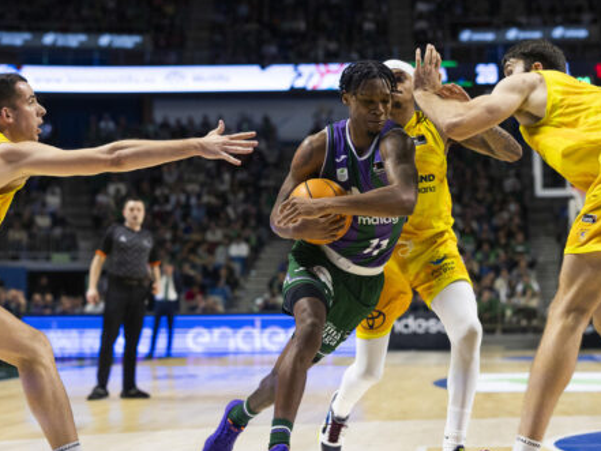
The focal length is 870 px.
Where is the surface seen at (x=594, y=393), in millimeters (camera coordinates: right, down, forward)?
(2662, 1516, 7841)

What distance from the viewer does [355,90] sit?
393 centimetres

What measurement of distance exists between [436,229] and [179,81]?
68.2 feet

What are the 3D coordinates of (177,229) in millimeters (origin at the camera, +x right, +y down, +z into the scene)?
(-3199, 107, 22545)

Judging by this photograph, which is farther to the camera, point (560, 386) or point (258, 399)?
point (258, 399)

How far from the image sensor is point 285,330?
1600 centimetres

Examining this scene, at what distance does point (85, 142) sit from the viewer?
86.7 feet

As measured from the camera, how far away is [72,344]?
1497cm

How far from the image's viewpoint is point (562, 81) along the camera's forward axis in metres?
3.74

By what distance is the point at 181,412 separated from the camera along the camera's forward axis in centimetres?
720

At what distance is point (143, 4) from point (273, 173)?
7.96 m

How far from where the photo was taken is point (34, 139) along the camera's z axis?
159 inches

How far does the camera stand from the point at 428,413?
6.68 meters

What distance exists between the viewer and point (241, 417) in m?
3.98

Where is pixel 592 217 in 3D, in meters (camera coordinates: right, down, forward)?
(1.18, -0.03, 3.50)

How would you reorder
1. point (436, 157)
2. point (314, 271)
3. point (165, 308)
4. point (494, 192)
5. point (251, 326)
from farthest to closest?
1. point (494, 192)
2. point (251, 326)
3. point (165, 308)
4. point (436, 157)
5. point (314, 271)

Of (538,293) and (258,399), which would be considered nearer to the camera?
(258,399)

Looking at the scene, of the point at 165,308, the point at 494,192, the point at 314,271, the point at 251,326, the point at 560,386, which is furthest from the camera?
the point at 494,192

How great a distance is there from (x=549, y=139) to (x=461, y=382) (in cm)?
132

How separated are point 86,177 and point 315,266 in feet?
73.9

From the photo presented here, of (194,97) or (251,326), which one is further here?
(194,97)

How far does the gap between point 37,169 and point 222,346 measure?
12.5 m

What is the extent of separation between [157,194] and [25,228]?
3.64 metres
